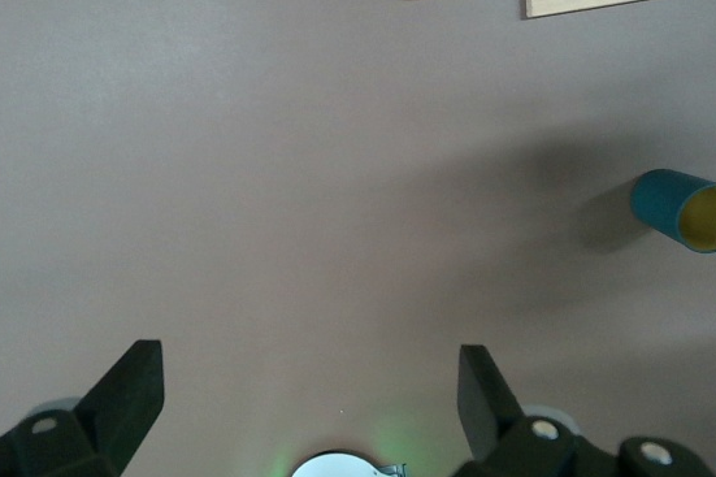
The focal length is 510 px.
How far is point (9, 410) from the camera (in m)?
0.70
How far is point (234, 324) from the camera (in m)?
0.68
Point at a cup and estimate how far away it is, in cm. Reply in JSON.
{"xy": [704, 215], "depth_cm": 60.4}
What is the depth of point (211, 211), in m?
0.64
